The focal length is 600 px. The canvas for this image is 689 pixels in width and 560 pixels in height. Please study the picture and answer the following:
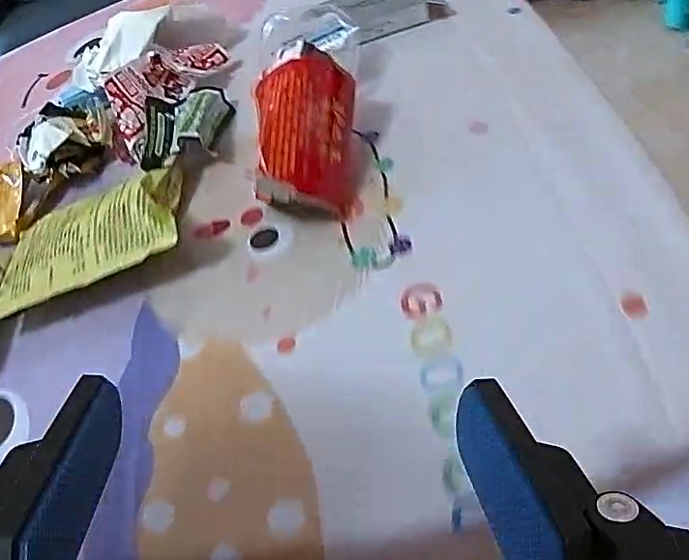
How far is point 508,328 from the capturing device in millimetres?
269

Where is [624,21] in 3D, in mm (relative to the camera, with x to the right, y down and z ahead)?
(866, -757, 1541)

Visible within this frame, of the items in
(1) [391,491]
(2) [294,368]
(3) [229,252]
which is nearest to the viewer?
(1) [391,491]

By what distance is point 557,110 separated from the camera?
34.9 centimetres

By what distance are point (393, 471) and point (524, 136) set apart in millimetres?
211

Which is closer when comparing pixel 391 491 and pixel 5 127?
pixel 391 491

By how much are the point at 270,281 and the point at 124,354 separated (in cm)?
9.0

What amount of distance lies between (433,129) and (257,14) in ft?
0.863

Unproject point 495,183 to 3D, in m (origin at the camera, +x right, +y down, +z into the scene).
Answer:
(0.085, -0.053, 0.324)

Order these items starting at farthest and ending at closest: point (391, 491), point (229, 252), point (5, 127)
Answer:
point (5, 127)
point (229, 252)
point (391, 491)

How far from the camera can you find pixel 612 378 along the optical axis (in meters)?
0.241

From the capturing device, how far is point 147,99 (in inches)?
16.25

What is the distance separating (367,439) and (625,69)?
4.970ft

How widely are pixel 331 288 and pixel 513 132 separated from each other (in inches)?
5.88

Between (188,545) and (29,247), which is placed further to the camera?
(29,247)

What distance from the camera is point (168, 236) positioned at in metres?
0.320

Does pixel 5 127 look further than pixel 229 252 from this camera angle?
Yes

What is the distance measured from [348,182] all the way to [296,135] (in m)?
0.044

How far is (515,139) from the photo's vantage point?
0.342 m

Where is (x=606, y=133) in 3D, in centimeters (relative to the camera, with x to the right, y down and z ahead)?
(15.9, -8.5, 32.8)

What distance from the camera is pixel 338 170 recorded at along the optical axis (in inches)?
12.94

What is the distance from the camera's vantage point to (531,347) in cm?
26.0

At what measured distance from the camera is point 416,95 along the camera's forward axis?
0.388 meters
